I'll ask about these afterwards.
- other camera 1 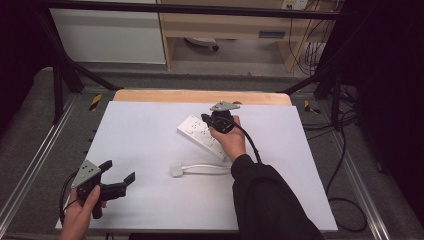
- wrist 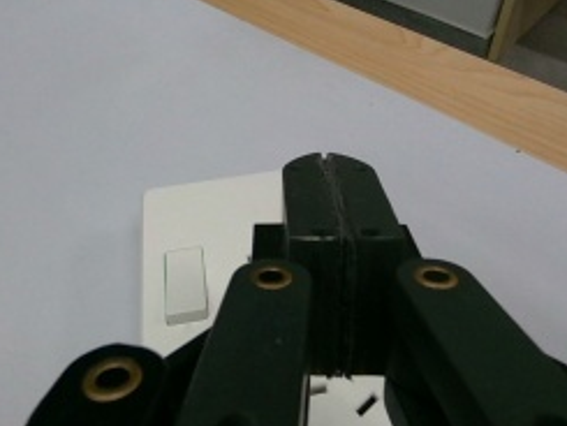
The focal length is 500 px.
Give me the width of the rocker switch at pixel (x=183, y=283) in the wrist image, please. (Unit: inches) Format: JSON {"estimate_in": 0.5}
